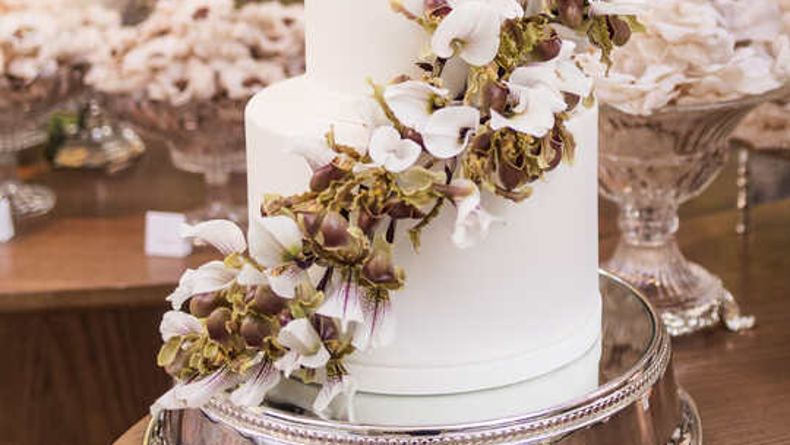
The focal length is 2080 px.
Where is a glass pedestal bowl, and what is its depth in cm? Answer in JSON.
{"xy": [659, 196], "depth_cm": 160.6}
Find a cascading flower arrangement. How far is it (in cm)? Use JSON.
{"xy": [467, 53], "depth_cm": 124.4}
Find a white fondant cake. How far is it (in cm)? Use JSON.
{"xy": [363, 41], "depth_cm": 130.7}
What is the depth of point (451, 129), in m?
1.227
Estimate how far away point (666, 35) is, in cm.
152.6
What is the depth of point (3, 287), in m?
1.681
